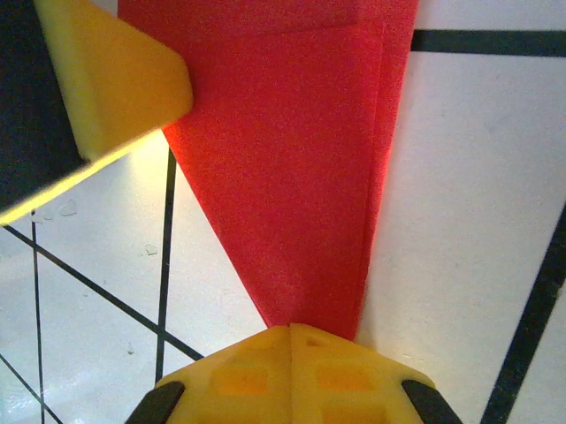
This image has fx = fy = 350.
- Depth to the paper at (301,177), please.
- 8.3 cm
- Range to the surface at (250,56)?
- 8.5 cm
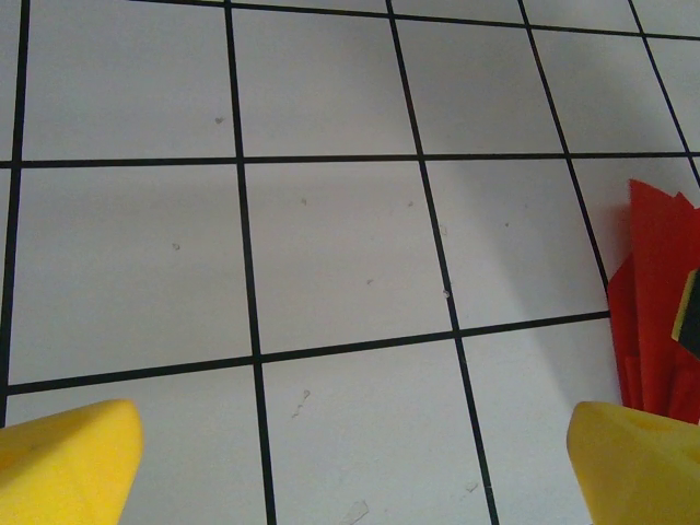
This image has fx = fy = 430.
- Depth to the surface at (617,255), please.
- 25.6 cm
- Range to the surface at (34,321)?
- 17.9 cm
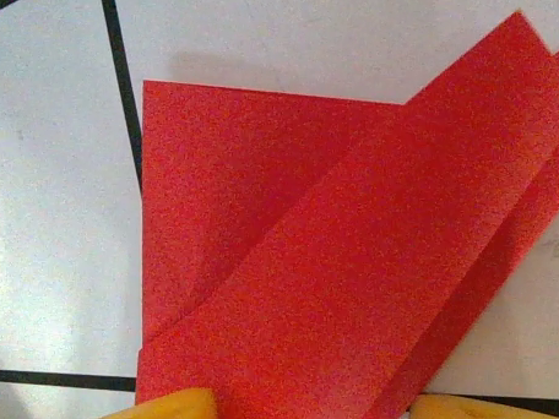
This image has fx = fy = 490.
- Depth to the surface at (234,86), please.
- 9.6 cm
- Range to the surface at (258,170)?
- 9.1 cm
